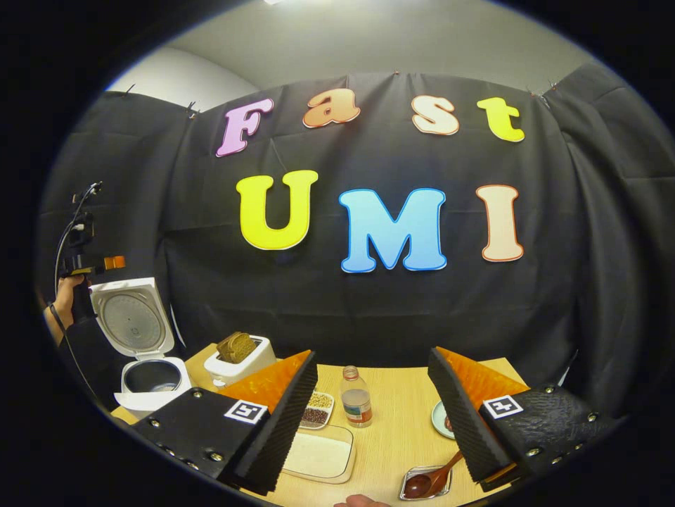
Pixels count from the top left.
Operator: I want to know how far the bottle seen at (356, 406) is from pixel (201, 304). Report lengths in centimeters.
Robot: ~81.5 cm
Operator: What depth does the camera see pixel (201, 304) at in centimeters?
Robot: Around 84.8 cm.
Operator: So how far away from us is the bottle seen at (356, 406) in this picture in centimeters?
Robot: Roughly 34.8 cm.
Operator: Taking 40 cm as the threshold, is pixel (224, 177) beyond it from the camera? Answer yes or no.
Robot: yes
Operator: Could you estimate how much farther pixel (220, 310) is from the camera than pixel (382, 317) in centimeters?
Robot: Something like 12.8 cm.
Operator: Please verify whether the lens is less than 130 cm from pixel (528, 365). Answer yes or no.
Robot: yes
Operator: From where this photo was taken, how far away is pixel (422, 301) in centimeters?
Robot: Close to 67.1 cm.
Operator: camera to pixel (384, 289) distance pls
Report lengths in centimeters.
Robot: Looks like 69.7 cm.
